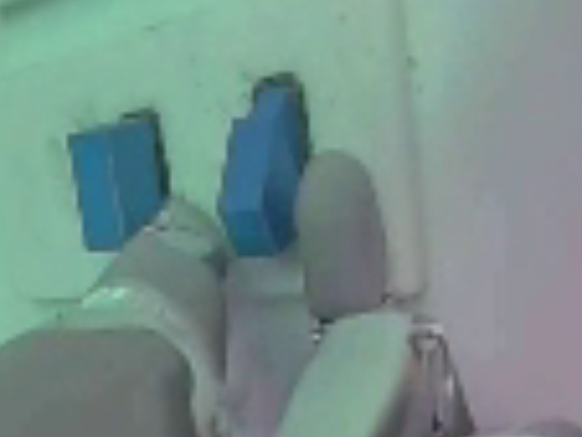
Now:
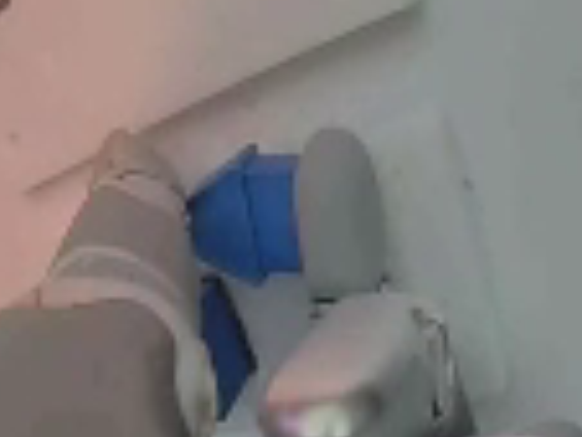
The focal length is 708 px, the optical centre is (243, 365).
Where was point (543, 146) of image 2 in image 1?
[489, 31]
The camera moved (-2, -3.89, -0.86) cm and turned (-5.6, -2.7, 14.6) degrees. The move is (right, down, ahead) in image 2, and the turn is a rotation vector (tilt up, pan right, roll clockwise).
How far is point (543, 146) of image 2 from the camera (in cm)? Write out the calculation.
Same point in image 1: (489, 31)
Lens distortion: too large to triangulate
Depth ≈ 12.1 cm
